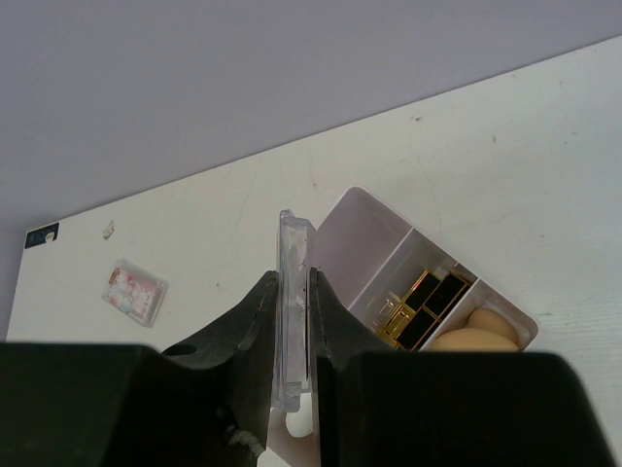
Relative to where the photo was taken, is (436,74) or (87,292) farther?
(87,292)

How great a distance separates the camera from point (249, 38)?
1.067ft

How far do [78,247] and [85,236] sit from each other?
0.074 feet

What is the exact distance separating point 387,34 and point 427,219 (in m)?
0.171

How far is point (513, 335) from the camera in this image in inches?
10.81

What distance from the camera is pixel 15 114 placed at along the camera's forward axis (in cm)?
40.6

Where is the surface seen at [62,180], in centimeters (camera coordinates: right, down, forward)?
(-37.0, -8.7, 56.1)

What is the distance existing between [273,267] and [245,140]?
164mm

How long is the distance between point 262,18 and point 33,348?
1.088 ft

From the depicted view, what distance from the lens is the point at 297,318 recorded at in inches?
5.56

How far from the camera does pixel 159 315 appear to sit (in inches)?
20.27

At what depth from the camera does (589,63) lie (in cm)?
33.7

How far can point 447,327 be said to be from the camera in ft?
0.853

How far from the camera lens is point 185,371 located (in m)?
0.042

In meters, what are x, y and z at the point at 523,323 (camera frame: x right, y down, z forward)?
(0.146, 0.058, 0.259)

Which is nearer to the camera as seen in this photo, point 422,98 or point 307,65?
point 307,65

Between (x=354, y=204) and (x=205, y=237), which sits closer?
(x=354, y=204)

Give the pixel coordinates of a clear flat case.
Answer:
[294,239]
